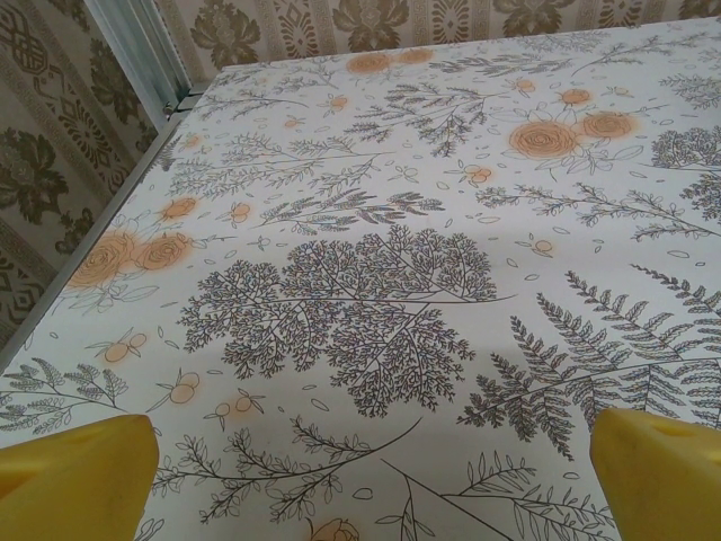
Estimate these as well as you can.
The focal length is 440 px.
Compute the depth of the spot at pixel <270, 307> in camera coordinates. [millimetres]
It's about 218 millimetres away.
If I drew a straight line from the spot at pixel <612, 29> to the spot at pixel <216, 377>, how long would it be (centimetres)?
The distance is about 39.6 centimetres.
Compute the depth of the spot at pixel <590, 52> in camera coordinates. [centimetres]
Roughly 33.6 centimetres.
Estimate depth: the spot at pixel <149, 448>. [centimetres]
It's roughly 9.2 centimetres from the lens.
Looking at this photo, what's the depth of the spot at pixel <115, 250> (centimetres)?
It's roughly 26.6 centimetres from the lens.
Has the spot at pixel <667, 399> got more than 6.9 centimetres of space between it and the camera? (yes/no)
Yes
